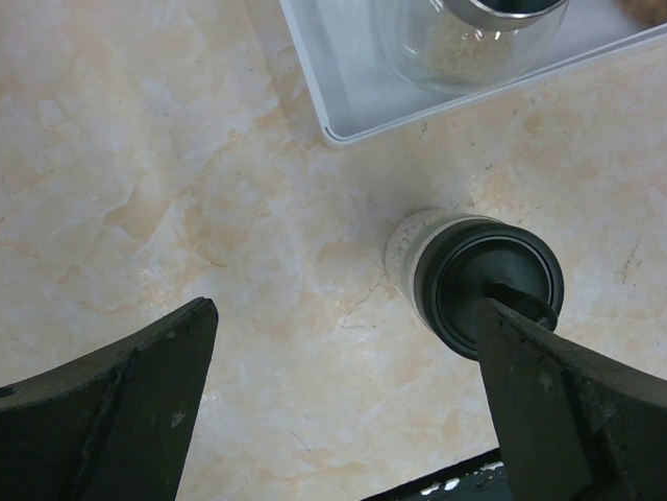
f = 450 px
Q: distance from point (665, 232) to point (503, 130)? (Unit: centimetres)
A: 13.7 centimetres
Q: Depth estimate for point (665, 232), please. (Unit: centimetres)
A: 30.5 centimetres
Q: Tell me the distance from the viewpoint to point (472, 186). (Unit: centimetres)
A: 29.6 centimetres
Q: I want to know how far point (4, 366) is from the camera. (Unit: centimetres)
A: 29.9 centimetres
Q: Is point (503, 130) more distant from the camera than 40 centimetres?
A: nope
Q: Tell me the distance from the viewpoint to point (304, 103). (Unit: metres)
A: 0.284 metres
